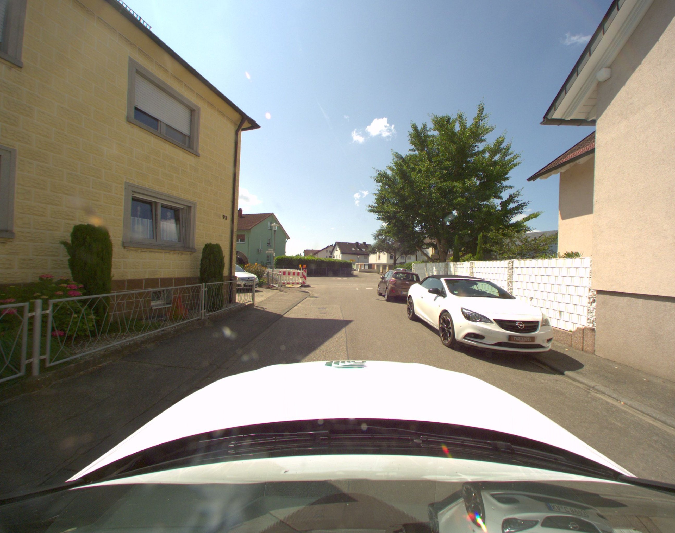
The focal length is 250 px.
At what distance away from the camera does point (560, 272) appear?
5942mm

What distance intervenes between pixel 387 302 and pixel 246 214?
38058 mm

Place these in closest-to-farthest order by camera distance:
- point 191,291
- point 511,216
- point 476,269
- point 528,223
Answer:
point 191,291
point 476,269
point 511,216
point 528,223

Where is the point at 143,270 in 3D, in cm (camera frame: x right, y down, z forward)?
(-494, 12, 629)

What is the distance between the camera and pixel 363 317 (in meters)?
7.47

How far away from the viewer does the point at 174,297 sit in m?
6.33

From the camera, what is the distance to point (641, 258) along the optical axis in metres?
4.14

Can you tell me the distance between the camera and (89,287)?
4594 mm

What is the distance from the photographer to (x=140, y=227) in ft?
21.3

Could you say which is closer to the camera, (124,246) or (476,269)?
(124,246)

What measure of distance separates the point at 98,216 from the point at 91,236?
106 centimetres

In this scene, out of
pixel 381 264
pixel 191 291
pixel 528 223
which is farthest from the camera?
pixel 381 264

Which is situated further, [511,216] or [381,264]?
[381,264]

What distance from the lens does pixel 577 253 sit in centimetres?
587

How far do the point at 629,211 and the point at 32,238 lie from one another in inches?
411

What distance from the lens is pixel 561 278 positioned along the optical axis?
5907 mm

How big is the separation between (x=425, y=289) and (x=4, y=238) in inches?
333

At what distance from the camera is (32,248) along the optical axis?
449 centimetres

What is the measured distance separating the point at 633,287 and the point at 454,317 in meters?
2.86

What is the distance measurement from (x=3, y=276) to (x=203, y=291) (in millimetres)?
3565

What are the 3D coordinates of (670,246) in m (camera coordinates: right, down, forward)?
(4.92, -0.28, 3.79)

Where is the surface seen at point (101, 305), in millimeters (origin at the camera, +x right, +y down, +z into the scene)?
(-4525, 745, 4746)

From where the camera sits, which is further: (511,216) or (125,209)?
(511,216)
